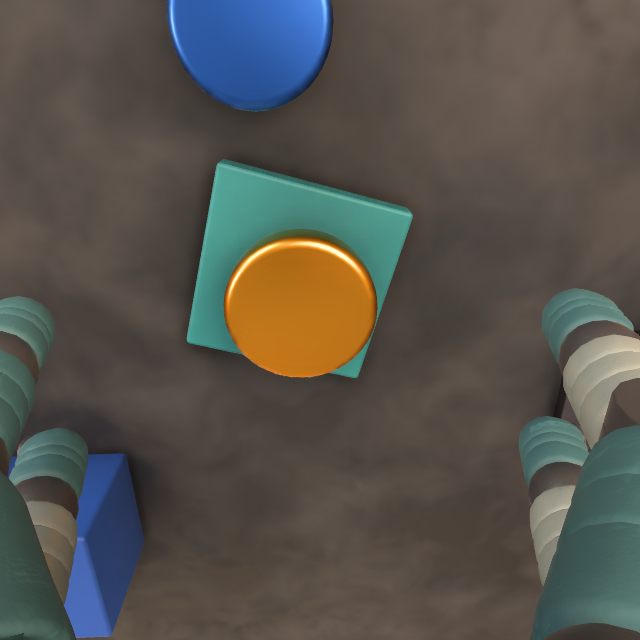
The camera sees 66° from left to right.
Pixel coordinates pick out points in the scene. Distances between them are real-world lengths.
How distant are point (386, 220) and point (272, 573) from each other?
0.243 meters

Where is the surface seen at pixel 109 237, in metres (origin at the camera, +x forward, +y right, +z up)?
(0.226, -0.097, 0.038)

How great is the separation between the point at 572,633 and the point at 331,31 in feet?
0.581

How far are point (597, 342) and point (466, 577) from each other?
0.297 metres

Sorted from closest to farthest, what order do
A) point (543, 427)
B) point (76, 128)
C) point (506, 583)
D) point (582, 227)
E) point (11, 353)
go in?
point (11, 353)
point (543, 427)
point (76, 128)
point (582, 227)
point (506, 583)

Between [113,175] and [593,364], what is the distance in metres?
0.201

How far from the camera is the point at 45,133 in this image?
207 mm

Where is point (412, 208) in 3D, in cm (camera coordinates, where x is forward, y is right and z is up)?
(22.6, 4.2, 5.1)

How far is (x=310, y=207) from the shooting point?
0.210 m

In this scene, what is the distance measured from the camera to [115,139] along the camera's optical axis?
0.209 meters

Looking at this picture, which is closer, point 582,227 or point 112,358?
point 582,227

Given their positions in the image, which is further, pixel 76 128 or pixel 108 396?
pixel 108 396

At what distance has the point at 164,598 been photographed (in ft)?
1.081

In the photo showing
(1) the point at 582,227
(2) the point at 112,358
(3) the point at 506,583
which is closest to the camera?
(1) the point at 582,227

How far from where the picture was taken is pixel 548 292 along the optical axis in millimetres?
246

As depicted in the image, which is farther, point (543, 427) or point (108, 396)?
point (108, 396)

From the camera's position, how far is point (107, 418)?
0.879 feet

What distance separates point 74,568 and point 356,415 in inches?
6.10

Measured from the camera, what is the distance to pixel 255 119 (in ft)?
0.681

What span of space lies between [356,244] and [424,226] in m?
0.036

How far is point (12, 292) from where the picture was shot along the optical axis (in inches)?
9.28

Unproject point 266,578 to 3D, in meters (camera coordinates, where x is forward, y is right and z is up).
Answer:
(0.325, -0.035, -0.170)

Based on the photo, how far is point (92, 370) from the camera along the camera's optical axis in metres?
0.255
